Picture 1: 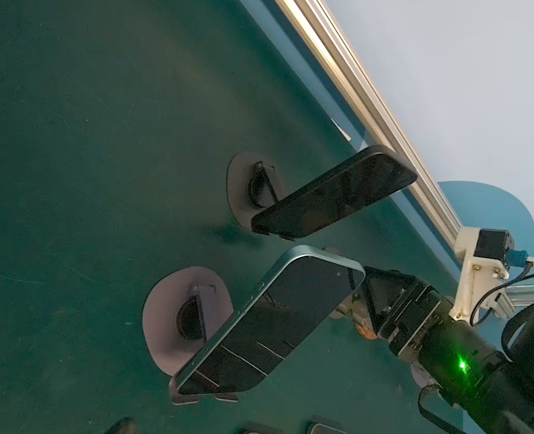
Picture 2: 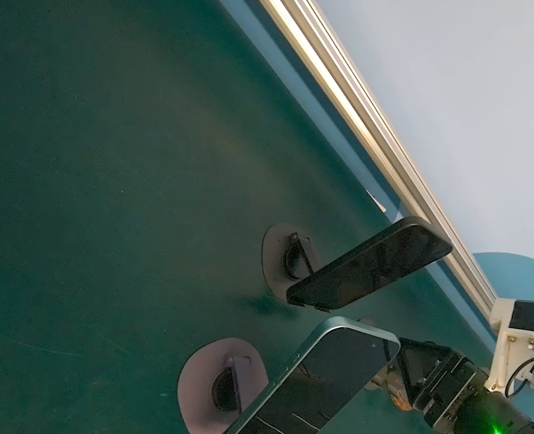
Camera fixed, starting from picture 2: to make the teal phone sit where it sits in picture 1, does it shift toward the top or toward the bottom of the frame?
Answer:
Toward the top.
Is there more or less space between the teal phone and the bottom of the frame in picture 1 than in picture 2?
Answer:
More.
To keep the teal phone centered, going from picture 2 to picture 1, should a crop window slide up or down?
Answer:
Up.
